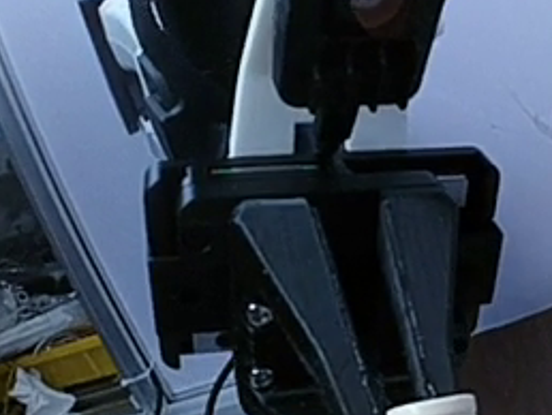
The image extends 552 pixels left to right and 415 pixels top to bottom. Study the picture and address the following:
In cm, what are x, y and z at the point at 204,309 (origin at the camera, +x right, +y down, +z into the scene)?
(-2.0, 2.8, 20.2)

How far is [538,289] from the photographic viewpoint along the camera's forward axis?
709mm

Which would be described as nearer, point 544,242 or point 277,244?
point 277,244

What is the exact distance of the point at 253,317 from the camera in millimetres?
179

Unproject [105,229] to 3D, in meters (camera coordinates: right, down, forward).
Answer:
(-0.178, 0.024, 0.749)

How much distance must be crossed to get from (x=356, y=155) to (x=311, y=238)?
0.041 m

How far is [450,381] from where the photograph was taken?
14.5 cm

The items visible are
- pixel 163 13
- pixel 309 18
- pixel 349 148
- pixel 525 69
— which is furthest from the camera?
pixel 525 69

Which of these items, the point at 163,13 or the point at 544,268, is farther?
the point at 544,268

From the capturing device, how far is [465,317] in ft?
0.723

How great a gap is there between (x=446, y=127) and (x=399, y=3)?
0.546 m

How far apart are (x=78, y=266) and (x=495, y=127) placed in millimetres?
454

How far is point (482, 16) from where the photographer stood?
2.083ft

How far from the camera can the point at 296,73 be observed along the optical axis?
162 mm

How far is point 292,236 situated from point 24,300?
2.839ft

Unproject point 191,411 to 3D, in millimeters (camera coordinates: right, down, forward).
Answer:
(-94, 216, 754)

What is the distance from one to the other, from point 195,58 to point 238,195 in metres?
0.086

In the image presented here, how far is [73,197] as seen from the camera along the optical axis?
74.2cm

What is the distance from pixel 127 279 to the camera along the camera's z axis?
76.4cm

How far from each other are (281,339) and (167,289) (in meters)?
0.036

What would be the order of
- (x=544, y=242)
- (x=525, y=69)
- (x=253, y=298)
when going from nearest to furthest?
(x=253, y=298), (x=525, y=69), (x=544, y=242)

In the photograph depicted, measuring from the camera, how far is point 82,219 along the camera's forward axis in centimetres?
74.8
